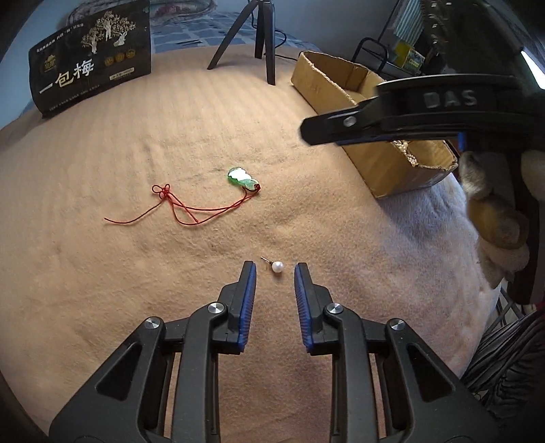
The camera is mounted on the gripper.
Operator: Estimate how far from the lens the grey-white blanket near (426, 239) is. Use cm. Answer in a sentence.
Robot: I'd say 20.6 cm.
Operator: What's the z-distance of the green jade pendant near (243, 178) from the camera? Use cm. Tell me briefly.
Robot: About 18.4 cm.
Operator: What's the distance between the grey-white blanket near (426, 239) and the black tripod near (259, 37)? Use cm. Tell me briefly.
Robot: Somewhere around 45.1 cm.
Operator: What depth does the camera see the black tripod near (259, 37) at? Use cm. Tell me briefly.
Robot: 30.8 cm from the camera.
